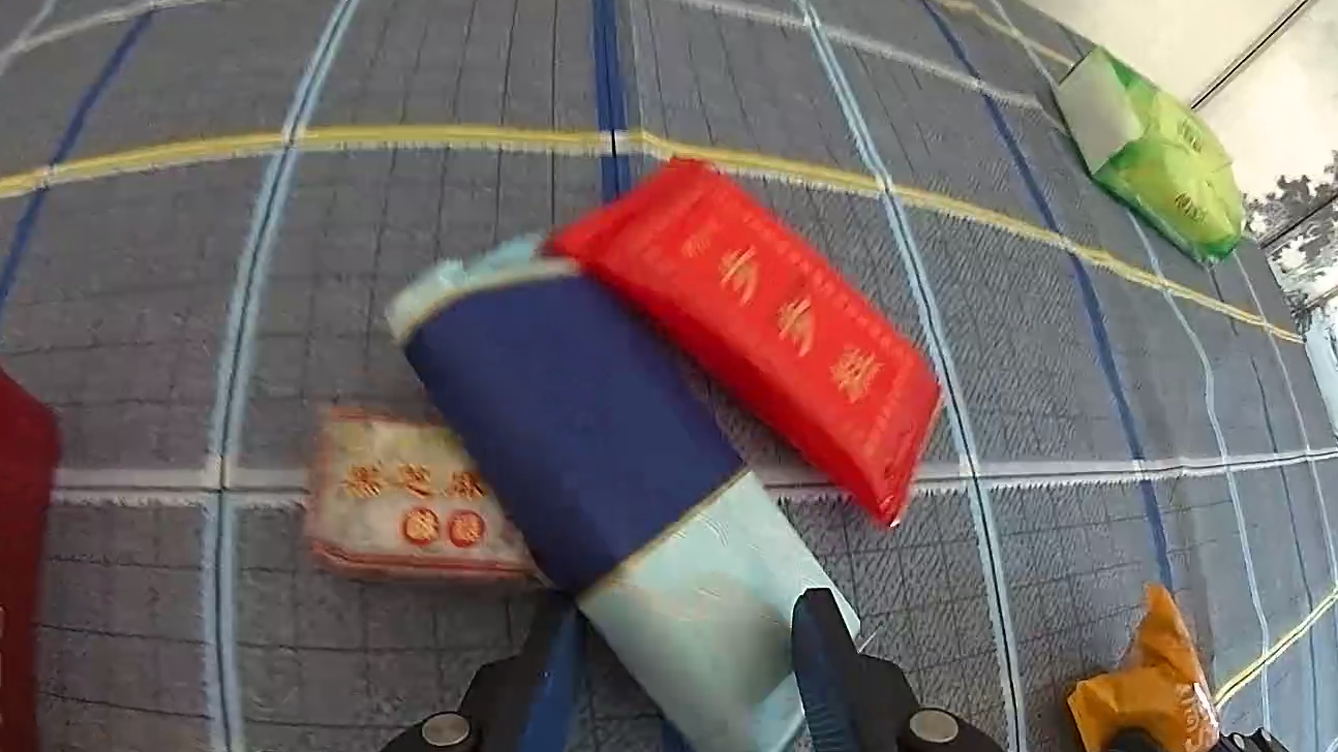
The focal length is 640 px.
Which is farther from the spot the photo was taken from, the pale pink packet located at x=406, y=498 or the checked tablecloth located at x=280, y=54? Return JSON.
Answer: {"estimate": "checked tablecloth"}
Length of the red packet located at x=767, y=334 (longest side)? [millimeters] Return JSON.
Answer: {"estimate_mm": 105}
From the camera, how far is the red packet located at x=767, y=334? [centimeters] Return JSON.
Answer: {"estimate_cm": 15.2}
